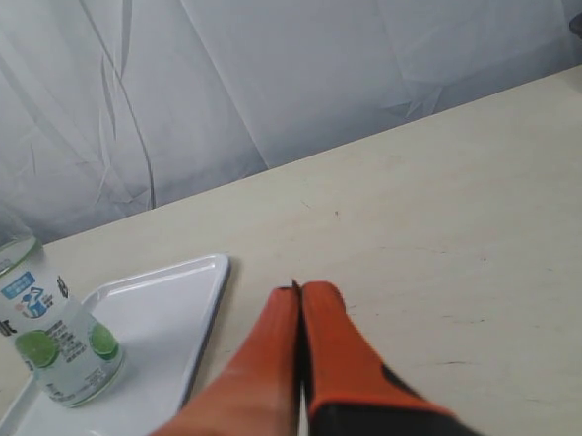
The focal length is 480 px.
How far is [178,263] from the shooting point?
58.5 cm

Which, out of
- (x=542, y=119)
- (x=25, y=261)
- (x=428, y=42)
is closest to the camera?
(x=25, y=261)

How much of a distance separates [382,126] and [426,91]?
81mm

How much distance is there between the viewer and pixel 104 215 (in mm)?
864

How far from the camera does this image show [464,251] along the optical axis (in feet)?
1.34

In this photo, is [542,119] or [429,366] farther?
[542,119]

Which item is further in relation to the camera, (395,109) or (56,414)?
(395,109)

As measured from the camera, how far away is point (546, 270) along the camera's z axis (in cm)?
36.0

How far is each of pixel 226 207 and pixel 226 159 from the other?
141 millimetres

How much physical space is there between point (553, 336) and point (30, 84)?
750 millimetres

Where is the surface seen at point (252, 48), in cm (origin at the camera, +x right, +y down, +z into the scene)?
(-5.4, -23.6, 66.8)

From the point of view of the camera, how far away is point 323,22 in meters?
0.64

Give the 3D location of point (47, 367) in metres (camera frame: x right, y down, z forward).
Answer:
(-0.203, 0.125, 0.421)

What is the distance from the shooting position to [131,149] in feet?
2.57

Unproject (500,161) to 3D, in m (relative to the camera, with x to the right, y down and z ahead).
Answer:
(0.215, -0.058, 0.495)

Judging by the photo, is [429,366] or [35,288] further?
[35,288]

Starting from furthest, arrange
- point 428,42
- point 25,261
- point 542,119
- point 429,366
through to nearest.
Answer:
point 428,42, point 542,119, point 25,261, point 429,366

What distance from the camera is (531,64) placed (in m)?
0.65

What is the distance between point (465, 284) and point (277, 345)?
322mm

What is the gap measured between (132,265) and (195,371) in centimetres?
25.2

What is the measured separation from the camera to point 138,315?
521mm

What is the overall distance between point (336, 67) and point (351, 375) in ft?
2.11

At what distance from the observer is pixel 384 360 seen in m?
0.35
